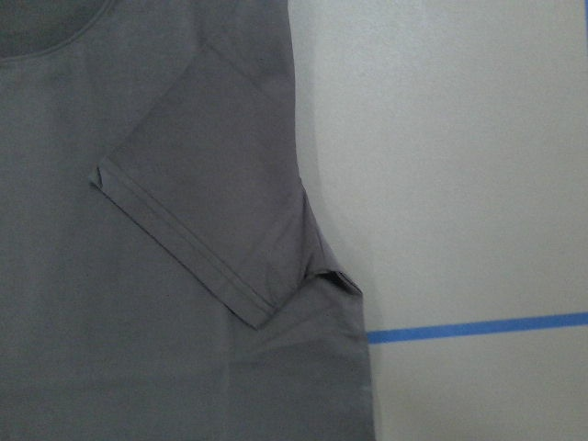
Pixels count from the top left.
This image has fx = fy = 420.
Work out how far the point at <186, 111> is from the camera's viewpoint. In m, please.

0.325 metres.

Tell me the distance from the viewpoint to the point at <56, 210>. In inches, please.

12.8 inches.

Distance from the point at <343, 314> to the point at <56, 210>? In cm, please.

23.3 centimetres.

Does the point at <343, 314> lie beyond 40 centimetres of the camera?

Nope.

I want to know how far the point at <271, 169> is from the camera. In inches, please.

12.7 inches.

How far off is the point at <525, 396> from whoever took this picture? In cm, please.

32.3 centimetres.

